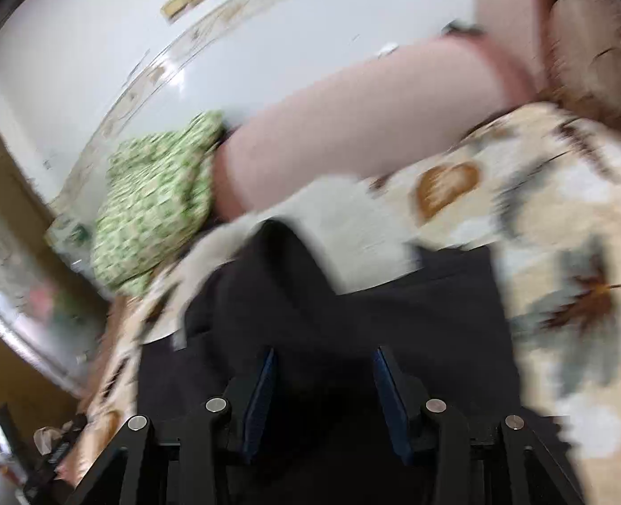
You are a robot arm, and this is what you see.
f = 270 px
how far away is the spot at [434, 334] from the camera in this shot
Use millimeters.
About 169 millimeters
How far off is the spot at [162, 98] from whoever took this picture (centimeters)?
About 69.2 centimeters
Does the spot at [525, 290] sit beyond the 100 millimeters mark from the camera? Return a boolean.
True
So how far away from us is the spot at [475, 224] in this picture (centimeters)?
About 28.4 centimeters
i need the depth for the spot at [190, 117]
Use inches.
About 29.0 inches
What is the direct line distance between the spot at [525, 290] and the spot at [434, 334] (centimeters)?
About 11.7 centimeters
